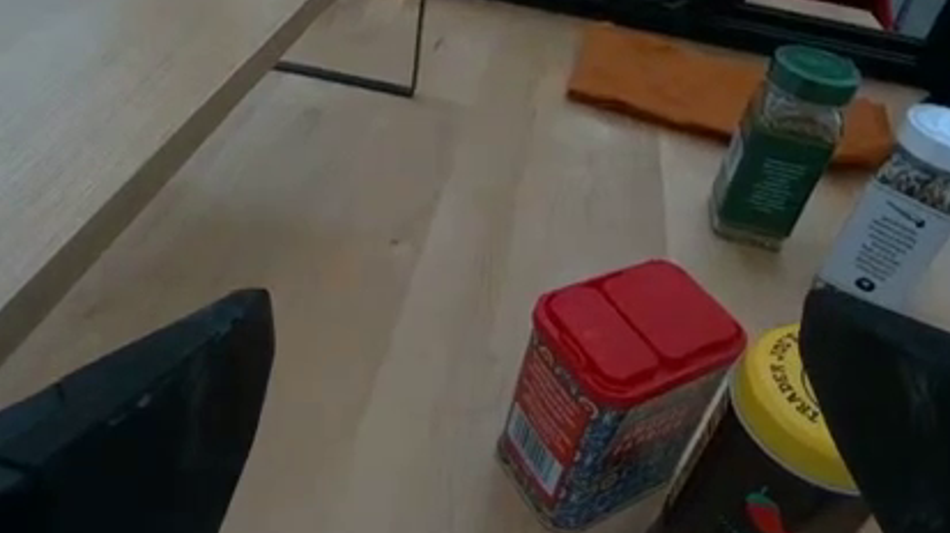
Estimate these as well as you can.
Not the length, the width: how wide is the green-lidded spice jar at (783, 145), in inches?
I'd estimate 1.9 inches.
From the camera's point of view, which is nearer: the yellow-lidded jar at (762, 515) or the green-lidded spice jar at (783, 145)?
The yellow-lidded jar is the nearer one.
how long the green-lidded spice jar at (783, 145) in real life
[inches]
close to 4.5 inches
